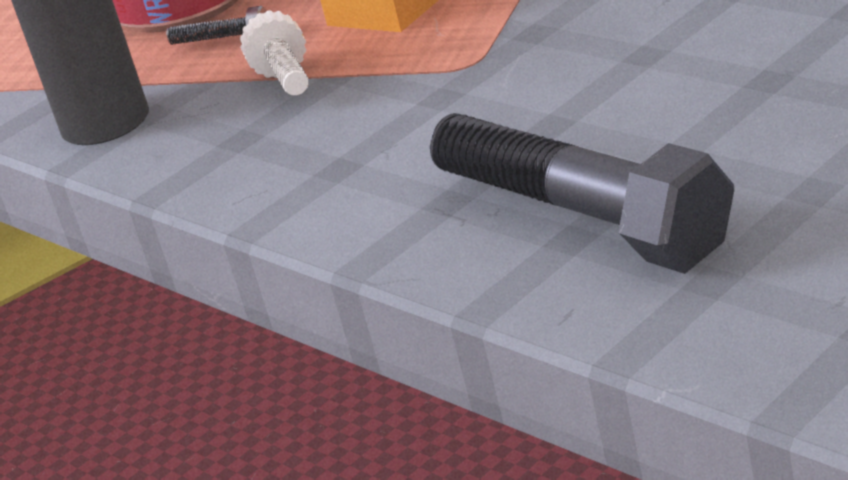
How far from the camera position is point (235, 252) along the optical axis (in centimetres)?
48.5

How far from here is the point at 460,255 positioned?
453 millimetres

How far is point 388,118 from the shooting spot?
524 mm

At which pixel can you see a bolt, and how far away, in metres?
[643,198], 0.416 metres

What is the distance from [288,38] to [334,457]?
4.339 ft

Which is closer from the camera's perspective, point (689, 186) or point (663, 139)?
point (689, 186)

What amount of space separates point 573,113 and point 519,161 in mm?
57

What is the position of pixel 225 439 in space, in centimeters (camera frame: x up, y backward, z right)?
(-21.0, -191.5, -20.9)

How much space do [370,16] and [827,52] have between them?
0.149 meters

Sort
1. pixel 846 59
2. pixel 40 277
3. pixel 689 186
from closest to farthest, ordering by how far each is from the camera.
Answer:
1. pixel 689 186
2. pixel 846 59
3. pixel 40 277

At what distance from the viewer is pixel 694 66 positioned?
510 mm

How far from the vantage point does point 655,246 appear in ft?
1.363

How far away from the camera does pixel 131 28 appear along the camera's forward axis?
0.615 metres

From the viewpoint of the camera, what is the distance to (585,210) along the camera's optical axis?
17.26 inches

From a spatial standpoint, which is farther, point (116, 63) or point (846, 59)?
point (116, 63)

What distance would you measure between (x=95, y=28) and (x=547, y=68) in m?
0.133

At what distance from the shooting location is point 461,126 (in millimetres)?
467

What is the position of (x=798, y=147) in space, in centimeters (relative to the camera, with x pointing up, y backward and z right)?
(2.3, -46.1, 9.5)
